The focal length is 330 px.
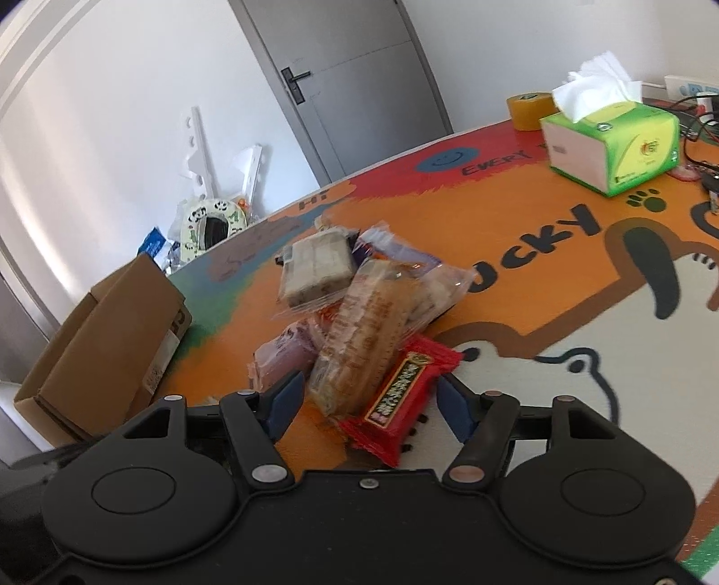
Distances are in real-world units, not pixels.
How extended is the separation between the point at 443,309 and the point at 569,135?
0.684ft

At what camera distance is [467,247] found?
10.11 inches

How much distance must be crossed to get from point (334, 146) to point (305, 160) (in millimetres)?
187

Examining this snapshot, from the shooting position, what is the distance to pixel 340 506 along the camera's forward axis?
0.049m

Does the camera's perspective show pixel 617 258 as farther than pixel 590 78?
No

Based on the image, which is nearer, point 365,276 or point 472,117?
point 365,276

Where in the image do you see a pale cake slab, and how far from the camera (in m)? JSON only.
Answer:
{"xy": [317, 266], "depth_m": 0.219}

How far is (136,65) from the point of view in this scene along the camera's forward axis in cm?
122.3

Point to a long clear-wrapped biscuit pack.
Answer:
(364, 341)

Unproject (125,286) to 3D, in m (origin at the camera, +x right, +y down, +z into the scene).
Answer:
(-0.232, -0.009, 0.257)

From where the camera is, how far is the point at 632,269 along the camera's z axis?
168 millimetres

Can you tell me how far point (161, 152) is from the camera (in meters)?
1.562

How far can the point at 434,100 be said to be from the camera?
170.4cm

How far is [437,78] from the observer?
5.168 feet

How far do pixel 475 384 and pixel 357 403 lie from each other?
6.1cm

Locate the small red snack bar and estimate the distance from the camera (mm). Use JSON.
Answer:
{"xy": [399, 400], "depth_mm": 152}

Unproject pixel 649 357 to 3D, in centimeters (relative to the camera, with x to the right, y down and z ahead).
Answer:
(14.1, 3.1, 12.4)

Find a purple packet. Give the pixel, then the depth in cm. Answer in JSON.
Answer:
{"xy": [281, 355], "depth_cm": 20.3}

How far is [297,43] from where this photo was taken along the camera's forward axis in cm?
140.5

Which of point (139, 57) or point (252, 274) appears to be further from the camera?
point (139, 57)

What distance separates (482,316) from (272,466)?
0.164m
